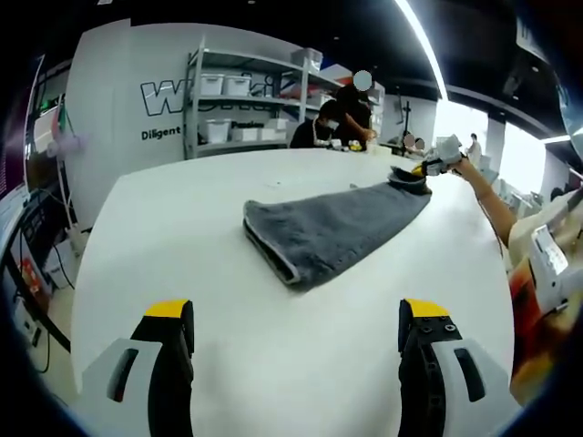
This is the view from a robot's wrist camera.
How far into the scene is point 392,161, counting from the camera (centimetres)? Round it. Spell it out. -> one hundred twenty-four centimetres
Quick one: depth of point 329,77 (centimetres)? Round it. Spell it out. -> three hundred thirty-eight centimetres
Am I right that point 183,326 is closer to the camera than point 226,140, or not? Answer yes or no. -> yes
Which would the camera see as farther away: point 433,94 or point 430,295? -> point 433,94
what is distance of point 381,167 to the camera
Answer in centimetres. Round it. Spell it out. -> ninety-three centimetres
